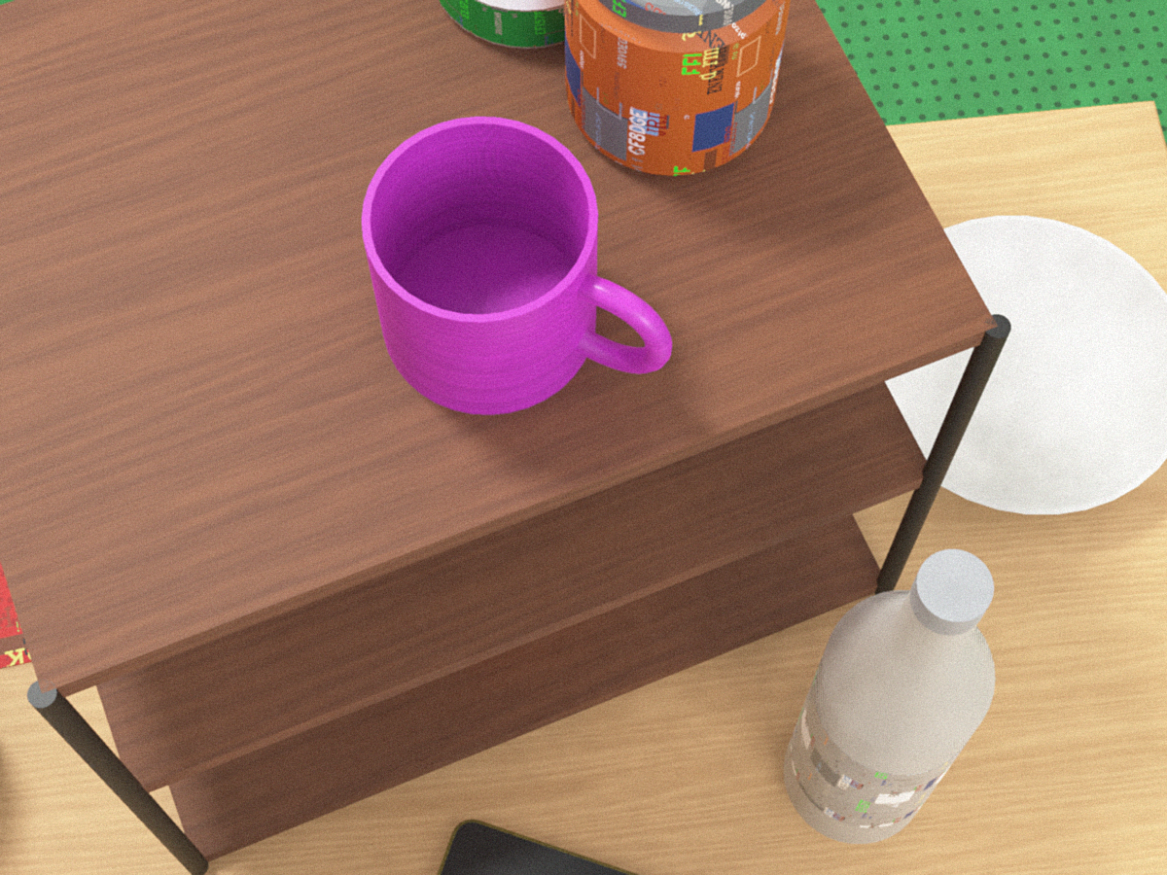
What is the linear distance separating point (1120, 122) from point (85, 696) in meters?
0.701

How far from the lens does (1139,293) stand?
3.660 feet

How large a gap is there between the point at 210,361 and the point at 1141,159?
0.654m

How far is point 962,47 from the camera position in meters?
2.218

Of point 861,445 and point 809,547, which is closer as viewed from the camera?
point 861,445

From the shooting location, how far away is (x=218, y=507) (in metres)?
0.746

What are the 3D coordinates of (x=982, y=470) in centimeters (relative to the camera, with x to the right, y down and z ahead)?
(22.4, 1.8, 109.1)

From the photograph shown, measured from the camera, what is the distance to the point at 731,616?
3.451 ft

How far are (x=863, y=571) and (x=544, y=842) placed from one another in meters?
0.227

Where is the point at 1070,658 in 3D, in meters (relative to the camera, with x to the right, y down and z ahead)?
(0.265, 0.120, 1.058)

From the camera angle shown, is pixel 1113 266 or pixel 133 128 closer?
pixel 133 128

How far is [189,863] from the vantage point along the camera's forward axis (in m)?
0.979

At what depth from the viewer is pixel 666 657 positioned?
1043 millimetres

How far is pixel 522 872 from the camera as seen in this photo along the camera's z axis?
3.289ft

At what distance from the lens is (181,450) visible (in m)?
0.756

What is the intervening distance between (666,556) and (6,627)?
0.392 m

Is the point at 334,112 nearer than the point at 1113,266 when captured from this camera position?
Yes
